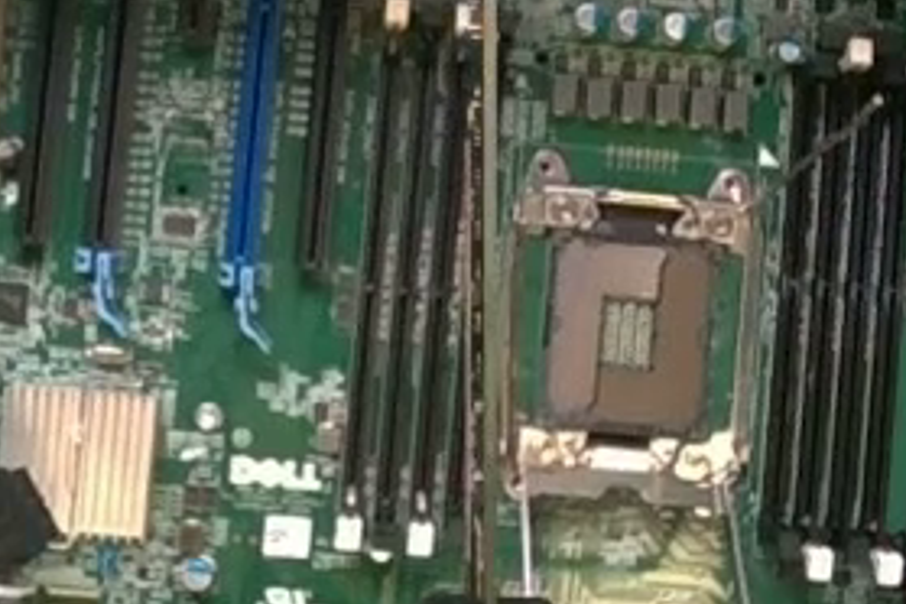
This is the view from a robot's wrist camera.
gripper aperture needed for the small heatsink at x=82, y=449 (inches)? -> 1.7 inches
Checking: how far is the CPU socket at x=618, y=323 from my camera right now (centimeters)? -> 38.0 centimeters
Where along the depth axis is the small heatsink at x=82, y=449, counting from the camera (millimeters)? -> 363 millimeters
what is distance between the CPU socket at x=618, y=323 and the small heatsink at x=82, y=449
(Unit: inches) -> 6.3 inches
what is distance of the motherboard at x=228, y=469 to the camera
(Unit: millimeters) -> 375 millimeters
